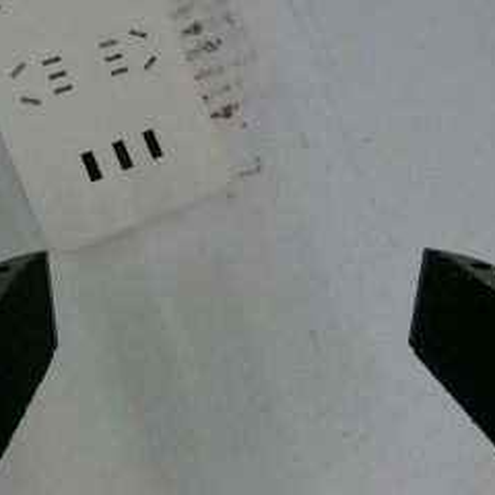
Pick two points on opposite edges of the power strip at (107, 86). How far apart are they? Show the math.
Physical size: about 8.4 cm
Edges: (1, 131), (184, 54)
Size in pixels = sqrt((184 - 1)^2 + (131 - 54)^2) = 199 px
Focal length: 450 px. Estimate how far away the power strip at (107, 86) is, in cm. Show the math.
Depth = focal length * physical size / size in pixels = 450 * 8.4 / 199 = 19.0 cm
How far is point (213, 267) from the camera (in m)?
0.22
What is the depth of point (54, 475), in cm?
20.2
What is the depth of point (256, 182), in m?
0.23
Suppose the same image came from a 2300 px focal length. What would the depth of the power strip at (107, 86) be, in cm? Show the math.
Depth = focal length * physical size / size in pixels = 2300 * 8.4 / 199 = 97.1 cm
